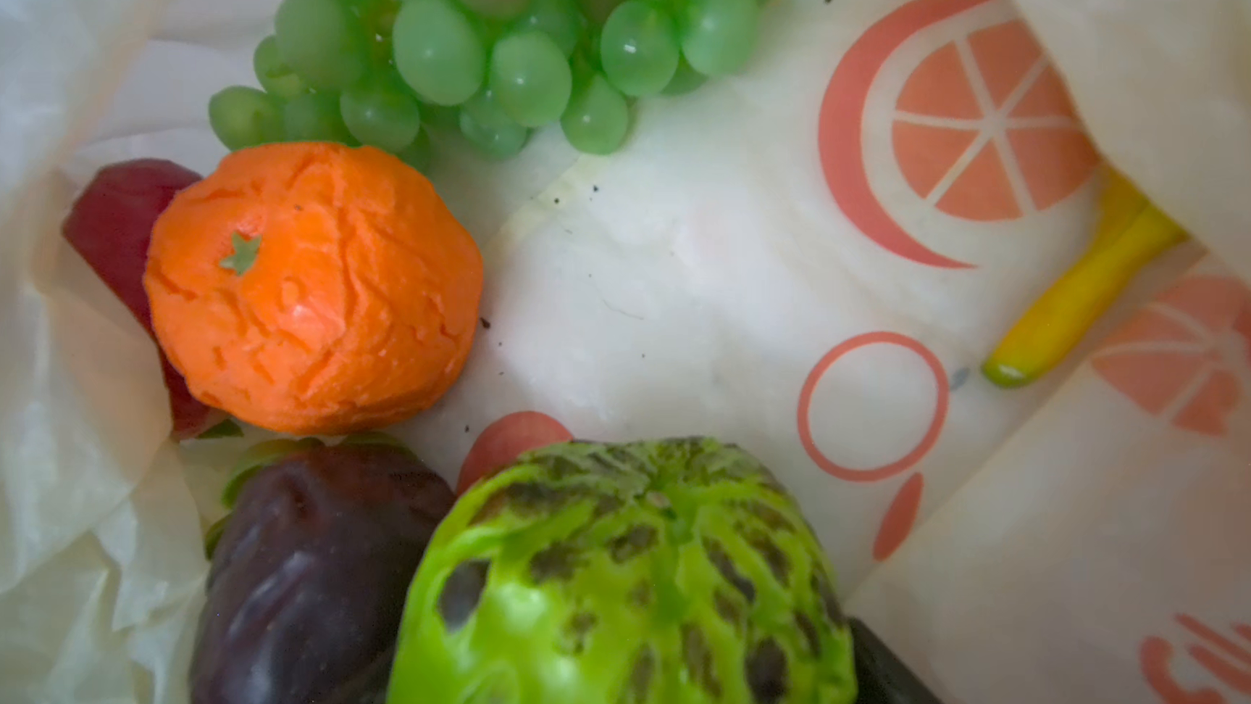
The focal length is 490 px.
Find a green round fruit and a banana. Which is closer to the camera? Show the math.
Green round fruit: pixel (622, 635), depth ≈ 5.8 cm
Banana: pixel (1139, 233), depth ≈ 8.9 cm
Compare the depths: 5.8 < 8.9
Closer: green round fruit
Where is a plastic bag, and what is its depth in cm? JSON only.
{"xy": [767, 281], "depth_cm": 12.0}
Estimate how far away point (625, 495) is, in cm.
7.4
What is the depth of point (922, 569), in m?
0.104
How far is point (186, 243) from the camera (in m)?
0.101
